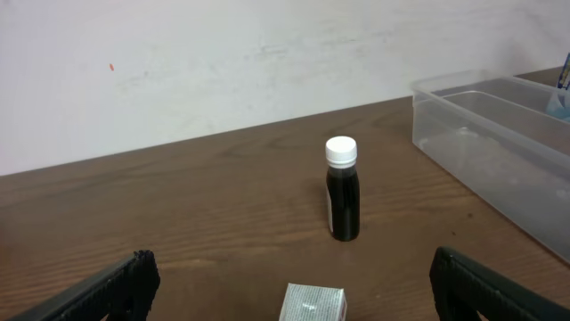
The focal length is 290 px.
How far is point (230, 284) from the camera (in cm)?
29.3
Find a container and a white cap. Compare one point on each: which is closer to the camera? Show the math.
Container: at (487, 133), depth ≈ 31.0 cm
White cap: at (341, 144), depth ≈ 27.9 cm
Depths: 27.9 < 31.0
Closer to the camera: white cap
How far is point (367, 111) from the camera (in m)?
0.613
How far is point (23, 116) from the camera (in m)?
0.543
